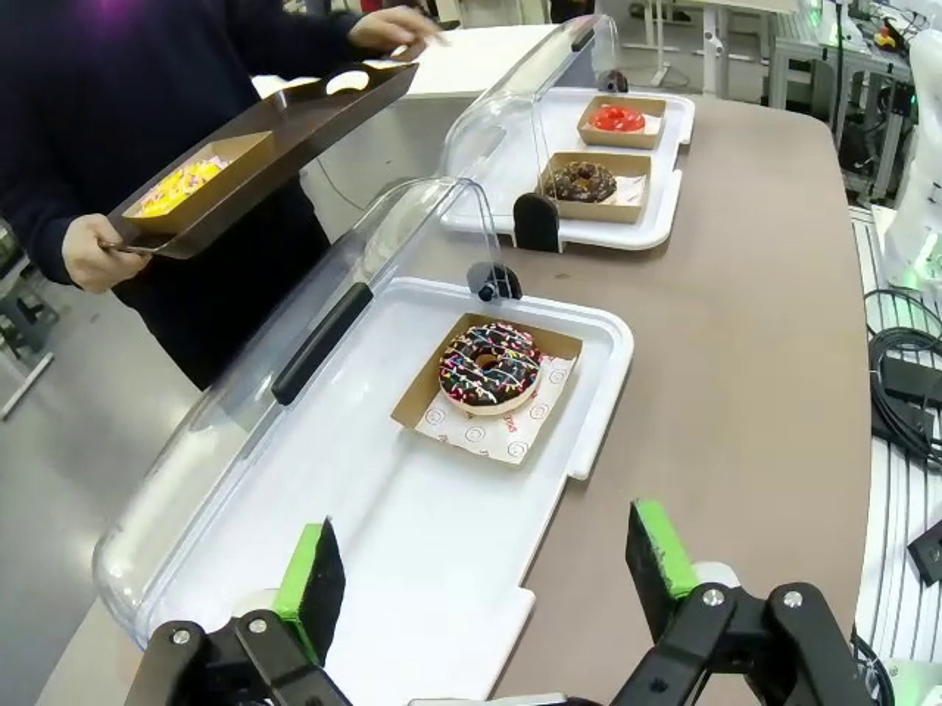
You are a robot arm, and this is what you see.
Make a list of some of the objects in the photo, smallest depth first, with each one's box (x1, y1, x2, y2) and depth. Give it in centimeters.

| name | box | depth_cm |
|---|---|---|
| white plastic tray | [137, 278, 633, 706] | 40.9 |
| white printed paper | [415, 356, 574, 465] | 44.8 |
| clear plastic lid | [94, 178, 508, 646] | 46.6 |
| dark chocolate donut | [439, 322, 542, 413] | 47.7 |
| brown cardboard tray | [390, 313, 581, 429] | 48.7 |
| clear plastic lid | [439, 15, 627, 216] | 53.2 |
| dark chocolate donut | [543, 162, 617, 203] | 66.4 |
| white printed paper | [601, 175, 646, 206] | 67.0 |
| brown cardboard tray | [536, 151, 651, 224] | 69.3 |
| white plastic tray | [445, 88, 695, 250] | 75.6 |
| brown cardboard tray | [577, 96, 667, 150] | 80.5 |

